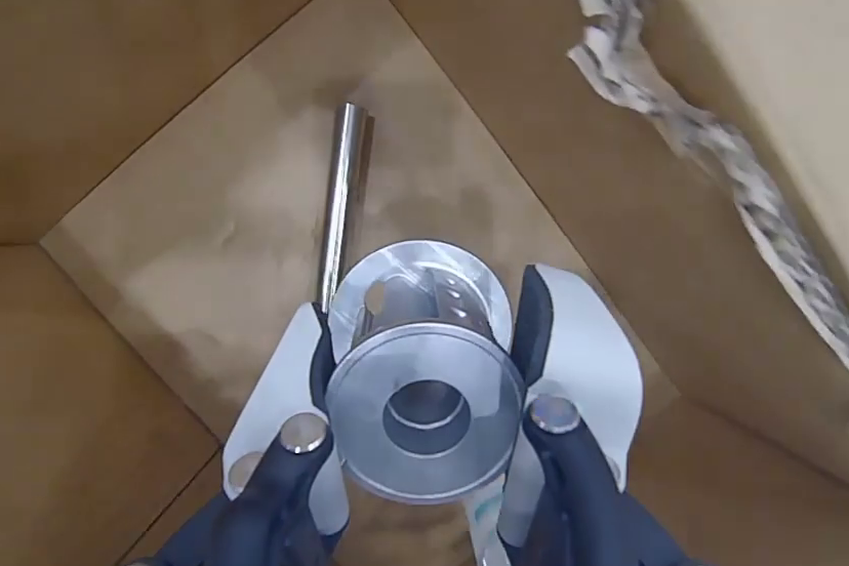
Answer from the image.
1. Tell me how wide the grey metal spool near (x=422, y=399) is. Tell me briefly.
Around 0.037 metres, I'd say.
2. Tell me which of the box near (x=63, y=170) and the grey metal spool near (x=422, y=399) sits nearer to the lens. Answer in a sentence.
The grey metal spool is the nearer one.
3. Give an estimate of the overall length of the grey metal spool near (x=422, y=399). Tell me briefly.
Around 0.061 metres long.
